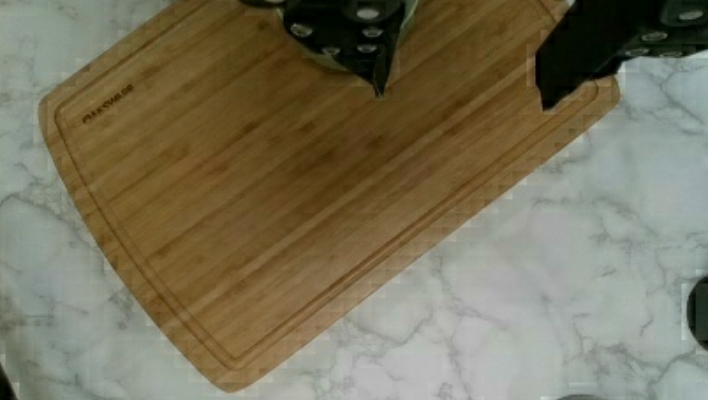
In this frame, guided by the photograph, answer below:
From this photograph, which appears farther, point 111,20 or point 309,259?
point 111,20

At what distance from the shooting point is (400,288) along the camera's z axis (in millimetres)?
441

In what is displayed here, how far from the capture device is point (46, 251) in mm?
455

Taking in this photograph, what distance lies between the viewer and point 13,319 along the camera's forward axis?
1.474ft

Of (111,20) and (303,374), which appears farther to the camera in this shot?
(111,20)

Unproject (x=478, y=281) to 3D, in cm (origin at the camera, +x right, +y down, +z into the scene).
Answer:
(10.0, 6.5, 43.9)

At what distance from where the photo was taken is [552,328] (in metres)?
0.432

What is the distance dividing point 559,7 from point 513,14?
3.9 centimetres

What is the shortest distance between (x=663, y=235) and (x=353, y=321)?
0.850ft

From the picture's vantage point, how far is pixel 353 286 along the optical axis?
0.430 metres

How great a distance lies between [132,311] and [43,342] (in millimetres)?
77

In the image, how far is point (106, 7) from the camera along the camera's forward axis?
18.82 inches

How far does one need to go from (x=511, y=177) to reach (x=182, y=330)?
0.945 feet

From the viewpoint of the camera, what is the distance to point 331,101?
445 millimetres

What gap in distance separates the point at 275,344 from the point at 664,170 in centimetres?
34.4

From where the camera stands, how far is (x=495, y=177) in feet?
1.440

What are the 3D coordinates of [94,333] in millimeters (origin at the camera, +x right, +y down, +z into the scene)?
(-211, 109, 446)

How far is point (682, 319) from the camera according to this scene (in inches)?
16.92

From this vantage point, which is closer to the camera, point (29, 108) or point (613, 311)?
point (613, 311)

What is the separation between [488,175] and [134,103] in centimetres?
29.9

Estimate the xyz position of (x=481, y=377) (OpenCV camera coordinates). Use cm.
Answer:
(10.0, 14.0, 43.0)
